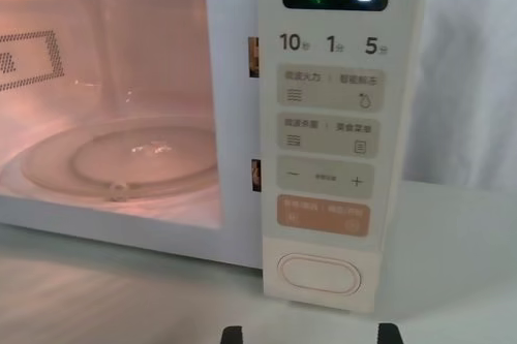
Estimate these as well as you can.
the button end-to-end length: 0.057 m
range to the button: 0.279 m
